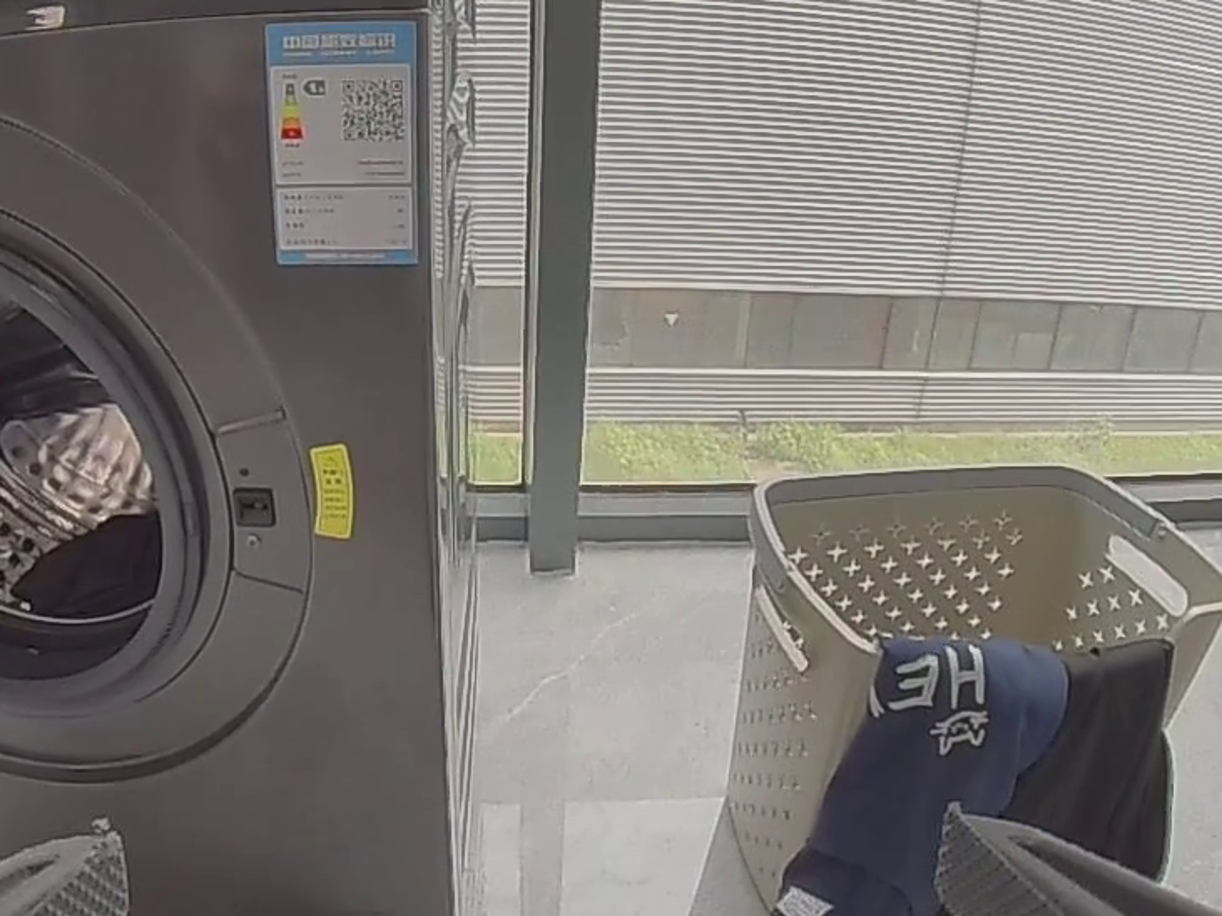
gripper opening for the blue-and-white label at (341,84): 6.6 cm
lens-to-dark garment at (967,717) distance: 49.6 cm
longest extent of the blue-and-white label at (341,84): 10.8 cm
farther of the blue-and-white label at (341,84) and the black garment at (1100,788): The black garment
